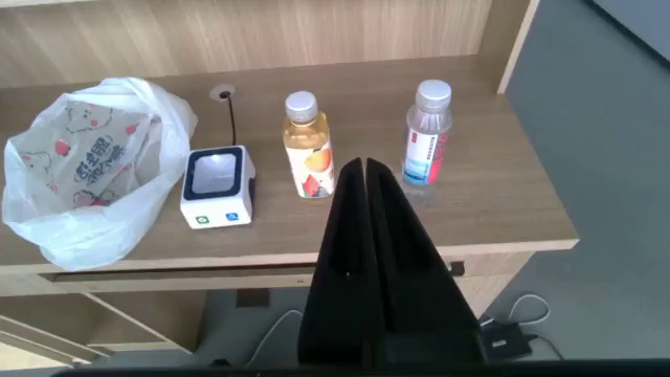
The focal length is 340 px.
(1) Width of the yellow juice bottle please. (in cm) Just the number.
Solution: 6.0
(2) Please estimate how far the white plastic shopping bag lies from the small white barcode scanner. (in cm) Just the number.
Solution: 27.2
